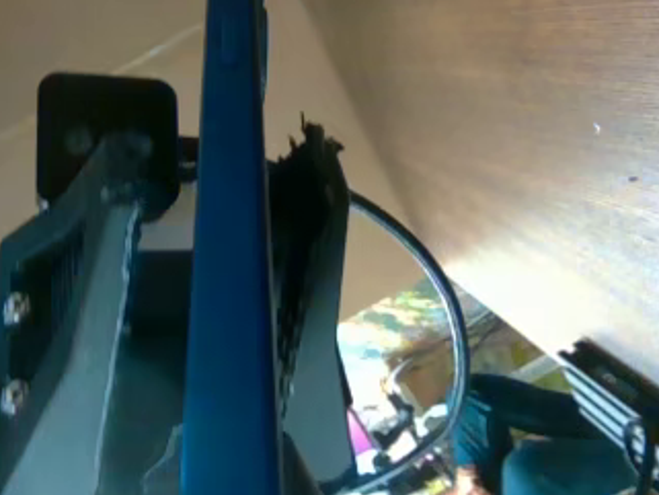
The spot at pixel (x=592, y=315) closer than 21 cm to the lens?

no

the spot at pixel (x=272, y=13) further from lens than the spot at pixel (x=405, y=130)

yes

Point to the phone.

(x=222, y=157)

